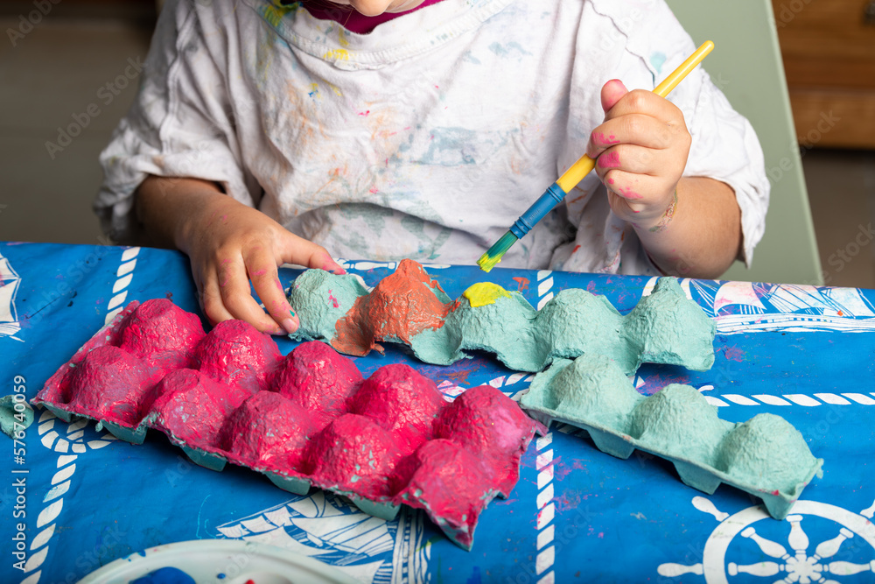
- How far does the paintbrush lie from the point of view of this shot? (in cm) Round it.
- Around 55 cm.
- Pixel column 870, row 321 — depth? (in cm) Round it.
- The depth is 54 cm.
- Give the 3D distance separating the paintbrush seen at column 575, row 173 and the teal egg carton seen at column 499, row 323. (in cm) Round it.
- The distance is about 9 cm.
